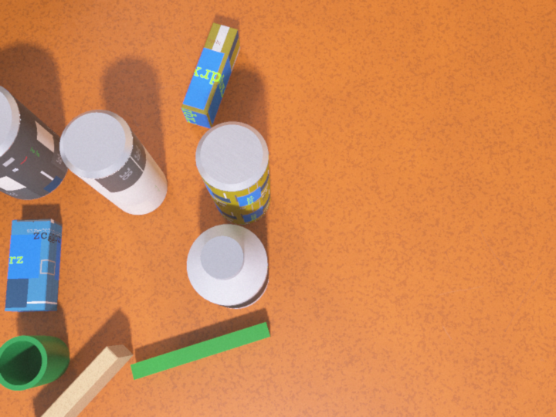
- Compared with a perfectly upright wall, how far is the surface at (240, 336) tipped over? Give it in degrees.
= 90
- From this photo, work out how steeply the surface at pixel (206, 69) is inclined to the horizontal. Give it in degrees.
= 0
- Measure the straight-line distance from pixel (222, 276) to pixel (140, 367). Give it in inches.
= 5.9
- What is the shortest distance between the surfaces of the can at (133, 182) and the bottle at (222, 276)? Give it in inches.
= 2.6
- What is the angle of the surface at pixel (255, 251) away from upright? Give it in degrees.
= 35
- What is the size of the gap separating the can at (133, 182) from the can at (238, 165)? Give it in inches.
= 1.8
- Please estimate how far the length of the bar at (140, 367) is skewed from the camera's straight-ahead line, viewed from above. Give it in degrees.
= 73
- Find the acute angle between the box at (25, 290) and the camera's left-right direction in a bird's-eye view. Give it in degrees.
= 88
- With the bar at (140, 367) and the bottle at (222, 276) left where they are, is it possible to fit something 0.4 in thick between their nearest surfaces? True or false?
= true
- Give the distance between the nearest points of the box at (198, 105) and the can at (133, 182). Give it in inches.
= 2.1
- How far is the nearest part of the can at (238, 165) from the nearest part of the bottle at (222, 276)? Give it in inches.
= 0.6
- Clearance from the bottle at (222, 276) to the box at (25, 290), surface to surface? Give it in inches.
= 5.3
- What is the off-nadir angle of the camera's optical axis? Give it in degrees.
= 13
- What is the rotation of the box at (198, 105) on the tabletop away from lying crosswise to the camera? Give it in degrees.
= 73
